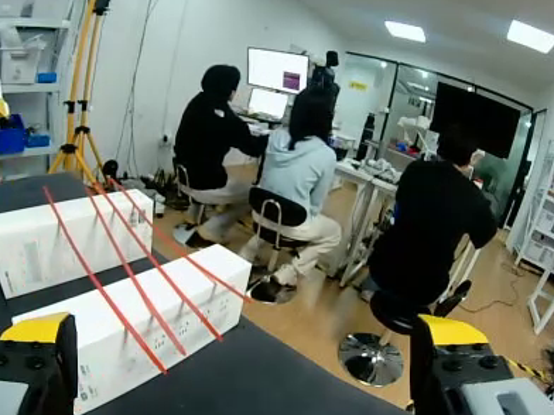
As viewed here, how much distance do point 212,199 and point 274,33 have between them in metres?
3.023

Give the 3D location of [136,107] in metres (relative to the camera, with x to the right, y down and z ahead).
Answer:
(-1.305, -0.931, 2.457)

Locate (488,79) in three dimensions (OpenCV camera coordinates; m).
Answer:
(4.064, -2.279, 4.179)

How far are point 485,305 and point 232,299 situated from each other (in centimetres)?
262.3

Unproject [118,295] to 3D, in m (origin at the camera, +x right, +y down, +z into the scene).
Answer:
(-0.154, 0.090, 0.255)

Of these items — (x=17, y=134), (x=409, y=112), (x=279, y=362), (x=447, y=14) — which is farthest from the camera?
(x=409, y=112)

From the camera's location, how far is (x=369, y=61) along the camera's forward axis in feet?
17.818

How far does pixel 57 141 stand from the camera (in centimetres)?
178.1

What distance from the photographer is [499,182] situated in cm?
433.7

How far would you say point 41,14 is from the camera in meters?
1.066

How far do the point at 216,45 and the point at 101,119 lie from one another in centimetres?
156.3

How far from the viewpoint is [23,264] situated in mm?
296

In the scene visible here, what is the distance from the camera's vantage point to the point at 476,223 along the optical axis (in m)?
1.062

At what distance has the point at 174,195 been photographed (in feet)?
8.329

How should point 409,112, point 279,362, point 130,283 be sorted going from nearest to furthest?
point 130,283, point 279,362, point 409,112

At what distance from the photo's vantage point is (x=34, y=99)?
1564 mm

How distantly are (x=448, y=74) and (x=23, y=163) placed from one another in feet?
21.682

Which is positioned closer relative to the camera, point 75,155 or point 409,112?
point 75,155

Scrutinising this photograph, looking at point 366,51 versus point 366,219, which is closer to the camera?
point 366,219

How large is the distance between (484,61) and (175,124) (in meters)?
4.705

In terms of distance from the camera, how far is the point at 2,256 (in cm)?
26.3

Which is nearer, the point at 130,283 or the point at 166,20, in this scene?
the point at 130,283

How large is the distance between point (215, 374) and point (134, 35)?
2.753m
